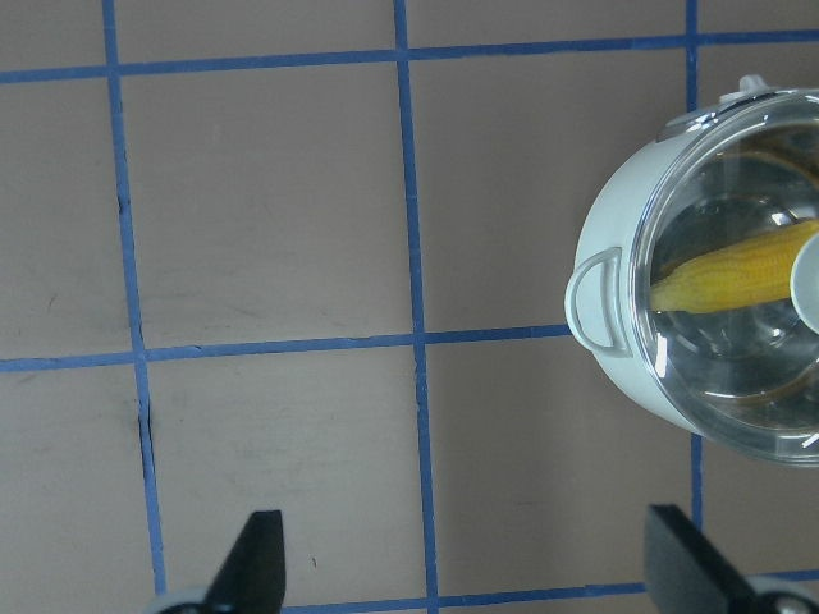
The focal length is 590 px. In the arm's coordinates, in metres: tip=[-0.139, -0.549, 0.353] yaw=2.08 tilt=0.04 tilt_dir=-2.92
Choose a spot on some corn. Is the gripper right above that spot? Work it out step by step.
Corn: pixel (746, 274)
Where the gripper would land: (423, 349)
Offset right in the picture ≈ 0.225 m
Offset up in the picture ≈ 0.062 m
Picture right, in the arm's axes = (cos(yaw), sin(yaw)) = (cos(2.08), sin(2.08)) = (-0.487, 0.873)
Picture up, in the arm's axes = (-sin(yaw), cos(yaw)) = (-0.873, -0.487)
Move = offset right × picture right + offset up × picture up = 0.225 × (-0.487, 0.873) + 0.062 × (-0.873, -0.487) = (-0.164, 0.166) m
Target = tip + move = (-0.139, -0.549) + (-0.164, 0.166) = (-0.303, -0.383) m
Distance to move = √((-0.164)² + 0.166²) = 0.233 m
Lined up (within 0.02 m)? 0.233 ≥ 0.02, so no
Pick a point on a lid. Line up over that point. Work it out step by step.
Lid: pixel (730, 348)
Where the gripper would land: (423, 349)
Offset right in the picture ≈ 0.239 m
Offset up in the picture ≈ 0.004 m
Picture right, in the arm's axes = (cos(yaw), sin(yaw)) = (cos(2.08), sin(2.08)) = (-0.487, 0.873)
Picture up, in the arm's axes = (-sin(yaw), cos(yaw)) = (-0.873, -0.487)
Move = offset right × picture right + offset up × picture up = 0.239 × (-0.487, 0.873) + 0.004 × (-0.873, -0.487) = (-0.120, 0.207) m
Target = tip + move = (-0.139, -0.549) + (-0.120, 0.207) = (-0.259, -0.342) m
Distance to move = √((-0.120)² + 0.207²) = 0.239 m
Lined up before moving (within 0.02 m)? 0.239 ≥ 0.02, so no
